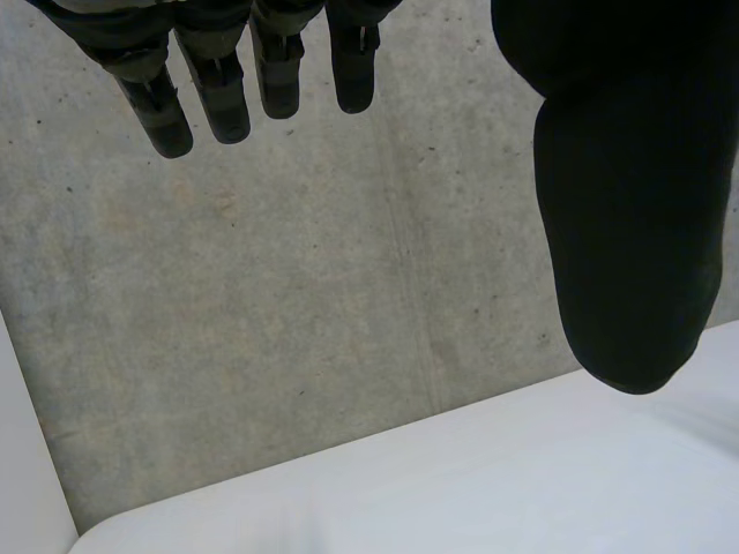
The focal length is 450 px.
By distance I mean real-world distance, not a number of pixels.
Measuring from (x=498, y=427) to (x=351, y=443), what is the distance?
229mm

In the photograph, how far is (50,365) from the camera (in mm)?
630

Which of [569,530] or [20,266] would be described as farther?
[20,266]

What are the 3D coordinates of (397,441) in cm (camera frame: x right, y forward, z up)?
(4.2, 69.4, -24.7)

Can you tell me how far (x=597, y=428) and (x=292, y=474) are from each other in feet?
1.416

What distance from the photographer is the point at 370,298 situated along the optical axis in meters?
0.713

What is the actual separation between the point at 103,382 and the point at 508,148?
2.342ft

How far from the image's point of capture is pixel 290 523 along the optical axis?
1.810 ft

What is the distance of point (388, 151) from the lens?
69.6 cm

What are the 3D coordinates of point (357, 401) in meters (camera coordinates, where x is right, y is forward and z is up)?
(-0.021, 0.726, -0.193)

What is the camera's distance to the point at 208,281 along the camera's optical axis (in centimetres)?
66.1

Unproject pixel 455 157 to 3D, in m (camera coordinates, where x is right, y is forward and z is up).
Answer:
(0.135, 0.719, 0.196)

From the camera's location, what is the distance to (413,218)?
2.345 feet

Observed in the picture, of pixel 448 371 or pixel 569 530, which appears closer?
pixel 569 530

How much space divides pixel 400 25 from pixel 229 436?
676mm

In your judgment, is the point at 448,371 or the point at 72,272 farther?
the point at 448,371

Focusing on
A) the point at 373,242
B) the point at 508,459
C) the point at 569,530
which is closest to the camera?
the point at 569,530

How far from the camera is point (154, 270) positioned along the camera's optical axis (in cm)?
64.5

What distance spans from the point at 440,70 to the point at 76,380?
70.6 cm

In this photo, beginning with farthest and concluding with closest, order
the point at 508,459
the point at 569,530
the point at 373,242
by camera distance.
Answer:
the point at 373,242 > the point at 508,459 > the point at 569,530

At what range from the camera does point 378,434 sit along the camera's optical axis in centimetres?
73.1

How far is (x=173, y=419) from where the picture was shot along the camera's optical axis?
670 mm

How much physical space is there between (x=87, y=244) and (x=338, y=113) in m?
0.402
